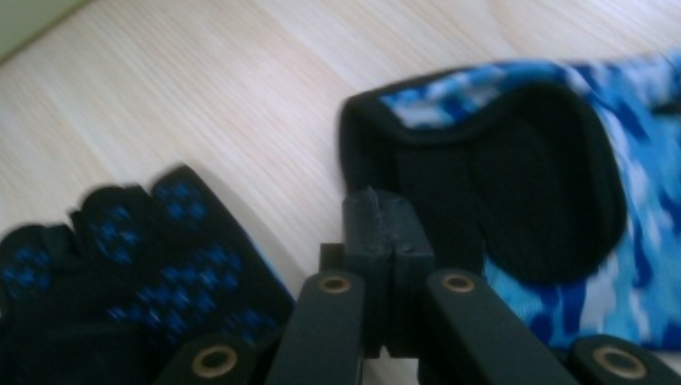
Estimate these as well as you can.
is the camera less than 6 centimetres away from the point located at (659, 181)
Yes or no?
no
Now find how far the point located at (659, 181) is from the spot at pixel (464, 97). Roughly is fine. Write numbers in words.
six centimetres
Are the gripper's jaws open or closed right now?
They look closed
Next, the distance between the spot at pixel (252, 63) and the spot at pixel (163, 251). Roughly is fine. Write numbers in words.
seven centimetres
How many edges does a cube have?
Twelve edges
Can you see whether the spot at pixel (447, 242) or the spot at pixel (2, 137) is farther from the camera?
the spot at pixel (2, 137)
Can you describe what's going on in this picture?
A black robot gripper is seen over a pale surface with a wood-grain look. On the left lies a dark glove with a pattern of small blue marks, and on the right is a blue and white camouflage-patterned fabric item with a black lining around an opening. The image is a bit blurry.
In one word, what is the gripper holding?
Nothing
